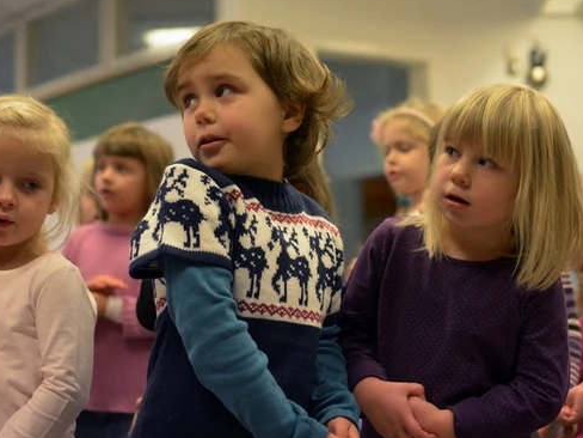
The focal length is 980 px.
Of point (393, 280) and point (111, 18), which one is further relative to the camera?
point (111, 18)

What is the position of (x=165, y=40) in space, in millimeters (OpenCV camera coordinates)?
(-812, -1152, 6215)

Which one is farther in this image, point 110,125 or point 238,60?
point 110,125

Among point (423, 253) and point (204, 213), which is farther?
point (423, 253)

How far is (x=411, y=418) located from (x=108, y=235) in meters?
1.64

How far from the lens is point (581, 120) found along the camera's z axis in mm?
5921

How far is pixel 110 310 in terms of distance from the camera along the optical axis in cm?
272

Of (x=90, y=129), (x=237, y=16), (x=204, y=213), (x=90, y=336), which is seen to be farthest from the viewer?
(x=90, y=129)

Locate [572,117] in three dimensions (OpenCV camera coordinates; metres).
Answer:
(1.67, -0.60, 5.92)

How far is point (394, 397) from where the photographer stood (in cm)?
152

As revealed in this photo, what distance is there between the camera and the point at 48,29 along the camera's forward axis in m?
7.23

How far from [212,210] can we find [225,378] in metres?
0.24

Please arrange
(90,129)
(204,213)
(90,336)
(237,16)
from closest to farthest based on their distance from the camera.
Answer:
(204,213) < (90,336) < (237,16) < (90,129)

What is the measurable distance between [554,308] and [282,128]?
1.71ft

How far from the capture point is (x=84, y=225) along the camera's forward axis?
3.30 meters

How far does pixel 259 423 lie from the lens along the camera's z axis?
1.29m

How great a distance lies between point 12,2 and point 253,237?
6153 mm

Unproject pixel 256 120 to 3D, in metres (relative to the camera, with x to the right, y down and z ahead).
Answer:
(-0.05, -0.15, 1.46)

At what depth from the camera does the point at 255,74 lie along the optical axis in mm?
1485

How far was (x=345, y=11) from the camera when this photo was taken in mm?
5915

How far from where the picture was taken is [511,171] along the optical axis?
1.62 metres

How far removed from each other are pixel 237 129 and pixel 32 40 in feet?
20.7

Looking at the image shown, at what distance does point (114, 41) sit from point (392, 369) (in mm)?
5235
